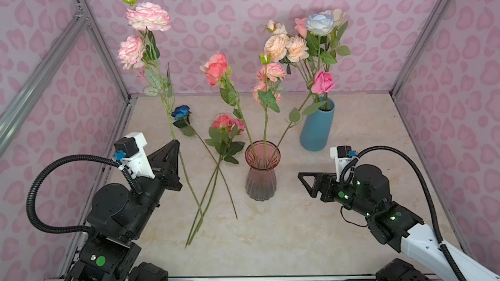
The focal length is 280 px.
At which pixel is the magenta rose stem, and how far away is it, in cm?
(322, 82), 64.9 cm
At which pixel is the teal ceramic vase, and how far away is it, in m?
(316, 129), 1.007 m
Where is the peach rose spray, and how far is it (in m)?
(280, 45), 0.733 m
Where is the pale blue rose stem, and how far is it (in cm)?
(320, 24), 73.1 cm
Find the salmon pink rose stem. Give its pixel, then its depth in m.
(217, 69), 0.700 m
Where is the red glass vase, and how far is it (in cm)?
(262, 157), 82.8 cm
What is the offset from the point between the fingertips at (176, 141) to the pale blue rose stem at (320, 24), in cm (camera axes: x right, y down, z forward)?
34.9, -29.5, 10.0
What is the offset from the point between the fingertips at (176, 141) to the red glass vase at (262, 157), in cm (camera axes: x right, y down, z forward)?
20.6, 6.2, 19.7
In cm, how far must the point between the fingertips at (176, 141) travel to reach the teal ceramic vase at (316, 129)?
55.5
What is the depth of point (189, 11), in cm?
98.3
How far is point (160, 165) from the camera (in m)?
0.547
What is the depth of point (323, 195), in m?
0.695
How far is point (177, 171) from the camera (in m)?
0.604
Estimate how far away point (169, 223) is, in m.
0.886
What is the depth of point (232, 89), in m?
0.716
